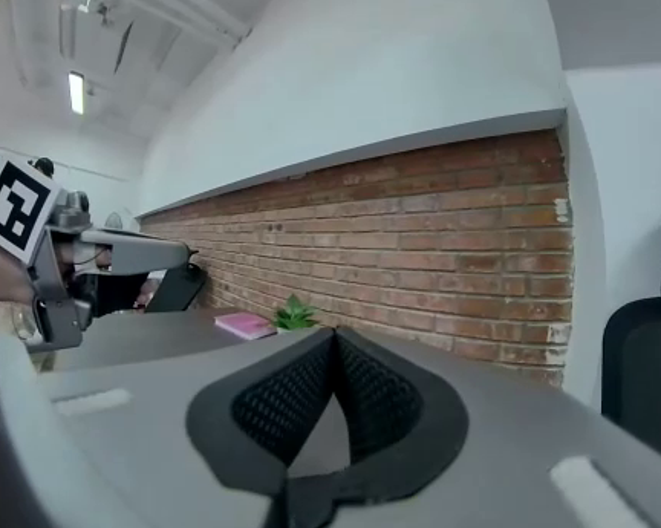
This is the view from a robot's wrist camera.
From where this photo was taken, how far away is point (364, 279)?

Approx. 76.6 cm

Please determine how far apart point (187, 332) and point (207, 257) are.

Approx. 85.5 cm

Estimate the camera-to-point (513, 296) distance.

Approx. 49.7 cm

